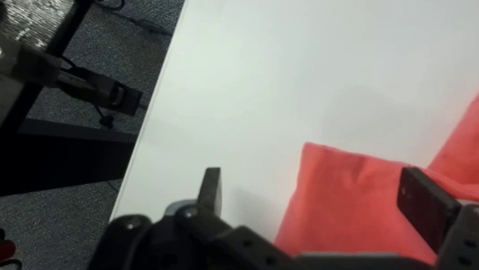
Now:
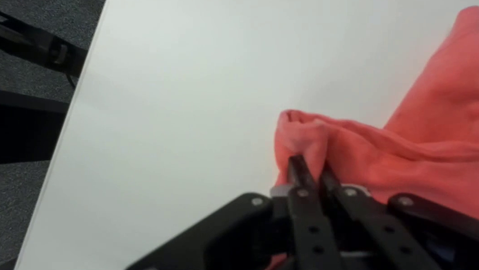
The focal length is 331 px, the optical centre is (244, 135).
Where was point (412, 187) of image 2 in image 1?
hidden
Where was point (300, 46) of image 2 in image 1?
[341, 90]
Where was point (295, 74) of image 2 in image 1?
[337, 115]
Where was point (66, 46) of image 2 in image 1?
[122, 89]
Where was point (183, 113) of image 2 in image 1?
[236, 152]
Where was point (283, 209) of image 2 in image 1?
on the gripper
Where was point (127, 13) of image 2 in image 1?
[185, 63]
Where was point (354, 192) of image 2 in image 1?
on the gripper
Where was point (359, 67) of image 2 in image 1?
[395, 108]
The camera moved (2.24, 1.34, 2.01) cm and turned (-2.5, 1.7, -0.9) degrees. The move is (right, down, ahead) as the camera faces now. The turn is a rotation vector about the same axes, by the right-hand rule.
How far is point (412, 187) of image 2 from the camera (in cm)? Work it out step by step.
Match in image 1: hidden, so can't triangulate
Depth ≈ 15.1 cm
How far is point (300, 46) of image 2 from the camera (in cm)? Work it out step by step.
Match in image 1: (341, 90)
Lens distortion: small
Without the rotation = (341, 90) rotated by (2.5, -1.7, 0.9) degrees = (332, 77)
Parallax in x = 332 - 300 = 32 px
Pixels from centre = 332 - 244 = 88 px
Depth = (focal length × move right - pixels from centre × move ahead) / parallax = (331 × 2.24 - 88 × 2.01) / 32 = (741.44 - 176.88) / 32 = 564.56 / 32 = 17.6 cm
